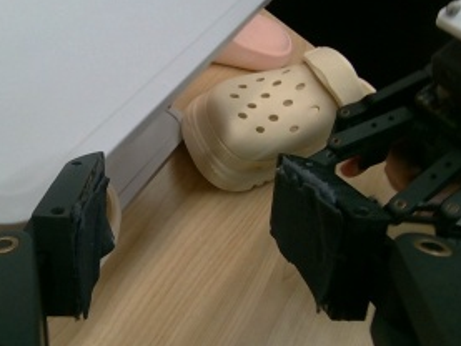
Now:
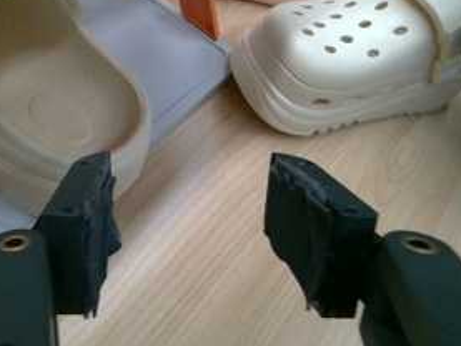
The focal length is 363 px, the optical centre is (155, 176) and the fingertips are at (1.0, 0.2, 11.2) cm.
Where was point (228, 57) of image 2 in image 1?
[180, 124]
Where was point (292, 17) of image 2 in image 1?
[229, 99]
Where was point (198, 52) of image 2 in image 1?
[157, 120]
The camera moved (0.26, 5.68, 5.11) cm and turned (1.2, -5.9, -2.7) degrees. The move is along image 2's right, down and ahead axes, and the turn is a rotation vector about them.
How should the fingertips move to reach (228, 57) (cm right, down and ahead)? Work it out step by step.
Same point in image 1: (180, 124)
Lens distortion: small
Corrected for the turn = (180, 124) rotated by (-1.2, 5.9, 2.7) degrees = (220, 133)
Parallax in y = 133 - 57 = 76 px
Pixels from centre = 133 - 176 = -43 px
Depth = (focal length · move down - pixels from centre · move ahead) / parallax = (363 · 5.68 - (-43) · 5.11) / 76 = (2061.84 - (-219.73)) / 76 = 2281.57 / 76 = 30.0 cm
Right of the camera = (x - centre x) · depth / focal length = (228 - 155) · 30.0 / 363 = 6.0 cm
Down from the camera = (y - centre y) · depth / focal length = (57 - 176) · 30.0 / 363 = -9.8 cm
Offset = (right, down, depth) - fingertips = (6.0, -9.8, 30.0) - (1.0, 0.2, 11.2) = (5.0, -10.0, 18.8) cm
Would closing now pinch that exact spot? no
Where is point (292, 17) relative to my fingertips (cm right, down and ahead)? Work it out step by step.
Same point in image 1: (229, 99)
Lens distortion: small
Corrected for the turn = (229, 99) rotated by (-1.2, 5.9, 2.7) degrees = (272, 109)
Parallax in y = 109 - 17 = 92 px
Pixels from centre = 109 - 176 = -67 px
Depth = (focal length · move down - pixels from centre · move ahead) / parallax = (363 · 5.68 - (-67) · 5.11) / 92 = (2061.84 - (-342.37)) / 92 = 2404.21 / 92 = 26.1 cm
Right of the camera ≈ 10.0 cm
Down from the camera ≈ -11.6 cm
Offset = (right, down, depth) - fingertips = (10.0, -11.6, 26.1) - (1.0, 0.2, 11.2) = (9.0, -11.8, 14.9) cm
Would closing now pinch that exact spot? no
